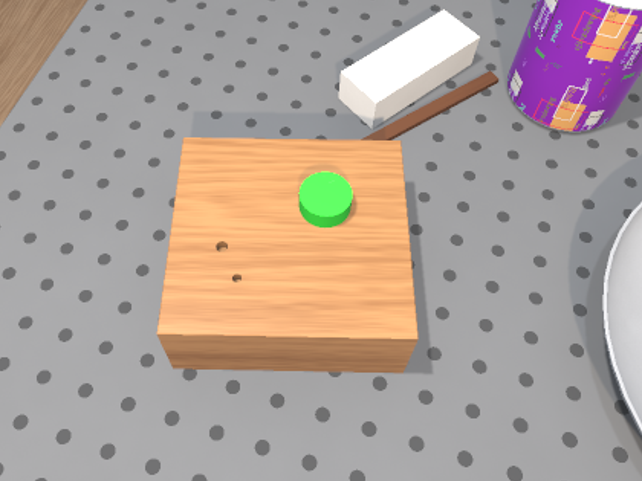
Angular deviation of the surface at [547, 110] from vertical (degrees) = 0
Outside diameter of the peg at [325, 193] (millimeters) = 27
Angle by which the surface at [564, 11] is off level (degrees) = 90
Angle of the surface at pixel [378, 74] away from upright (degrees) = 90
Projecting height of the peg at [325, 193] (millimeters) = 11
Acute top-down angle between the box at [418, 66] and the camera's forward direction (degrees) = 47
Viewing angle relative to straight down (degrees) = 29
